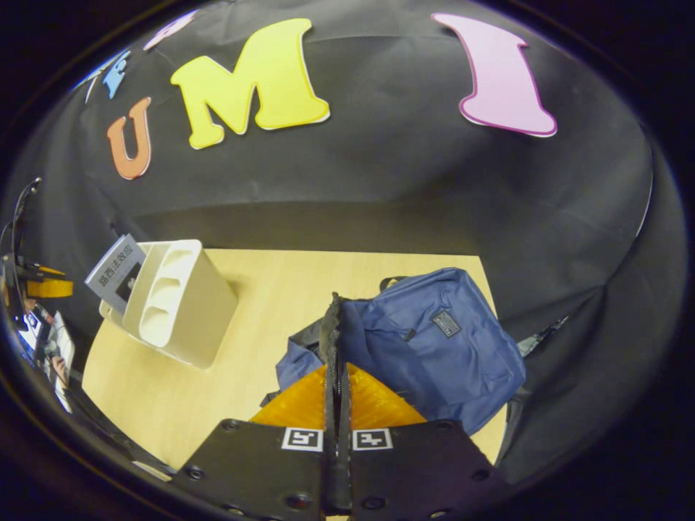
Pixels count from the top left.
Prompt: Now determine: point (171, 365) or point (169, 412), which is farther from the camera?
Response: point (171, 365)

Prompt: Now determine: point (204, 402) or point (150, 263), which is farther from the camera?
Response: point (150, 263)

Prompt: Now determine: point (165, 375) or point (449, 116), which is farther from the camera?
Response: point (165, 375)

